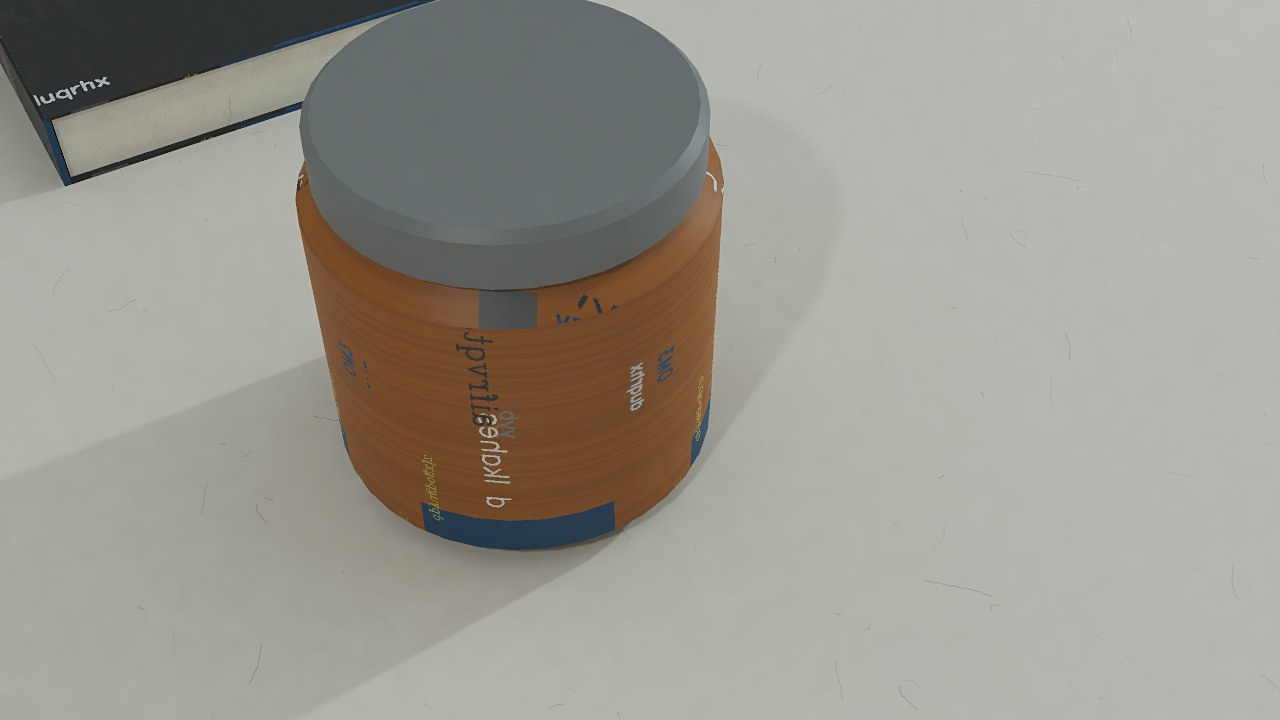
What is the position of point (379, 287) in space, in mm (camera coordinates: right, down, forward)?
(-49, -14, 286)

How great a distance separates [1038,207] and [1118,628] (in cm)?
13.9

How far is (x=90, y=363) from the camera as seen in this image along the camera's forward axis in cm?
37.7

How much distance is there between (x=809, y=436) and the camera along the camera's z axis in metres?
0.362

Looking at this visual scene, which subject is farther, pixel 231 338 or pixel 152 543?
pixel 231 338

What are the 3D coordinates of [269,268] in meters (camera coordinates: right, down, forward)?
(-0.099, -0.024, 0.402)

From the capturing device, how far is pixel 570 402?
29.9cm

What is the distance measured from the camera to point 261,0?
1.469ft

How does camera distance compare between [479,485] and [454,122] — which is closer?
[454,122]

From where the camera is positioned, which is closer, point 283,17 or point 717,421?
point 717,421

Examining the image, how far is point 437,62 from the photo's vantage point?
1.003 ft

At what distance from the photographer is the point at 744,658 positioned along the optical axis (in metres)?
0.320

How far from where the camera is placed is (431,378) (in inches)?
11.60

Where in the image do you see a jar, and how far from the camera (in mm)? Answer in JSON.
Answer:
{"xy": [514, 264], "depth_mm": 275}

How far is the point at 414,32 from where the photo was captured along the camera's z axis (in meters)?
0.313

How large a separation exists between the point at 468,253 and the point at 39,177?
21.0 centimetres

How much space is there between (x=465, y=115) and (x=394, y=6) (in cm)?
16.7

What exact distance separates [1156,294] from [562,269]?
0.631ft
